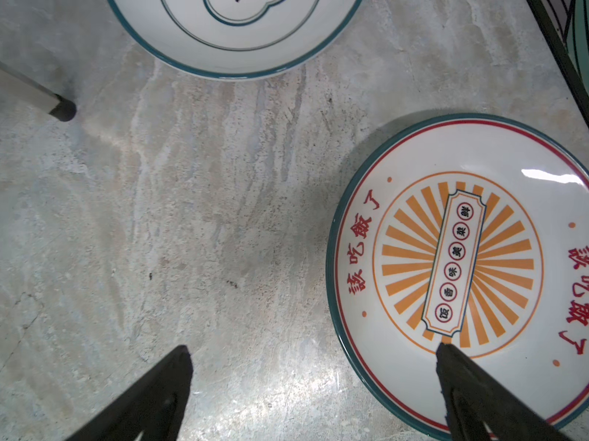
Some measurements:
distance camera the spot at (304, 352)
179 millimeters
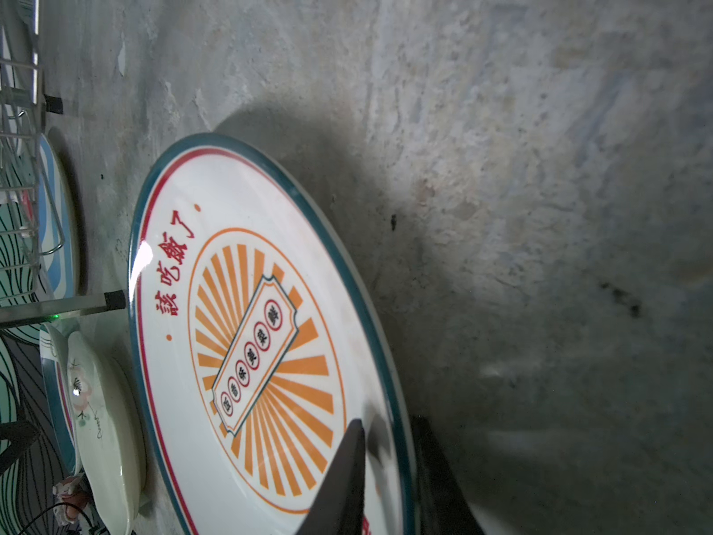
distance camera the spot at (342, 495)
65 millimeters
